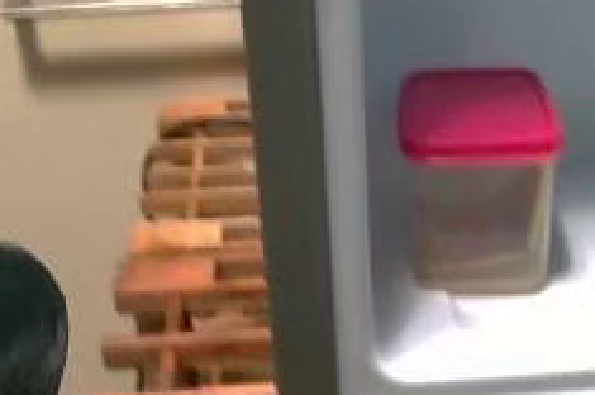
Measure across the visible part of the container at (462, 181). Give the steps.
Physical span ≈ 5.3 cm
Endpoints: (413, 181), (553, 181)
Span in pixels = 553 - 413 = 140 px
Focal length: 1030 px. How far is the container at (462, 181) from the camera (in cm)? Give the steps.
Depth = focal length × physical span / span in pixels = 1030 × 5.3 / 140 = 39.0 cm
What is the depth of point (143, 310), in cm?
50.6
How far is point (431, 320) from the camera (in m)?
0.402
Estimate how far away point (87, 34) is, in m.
0.726
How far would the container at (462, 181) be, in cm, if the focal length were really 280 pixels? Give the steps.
Depth = focal length × physical span / span in pixels = 280 × 5.3 / 140 = 10.6 cm
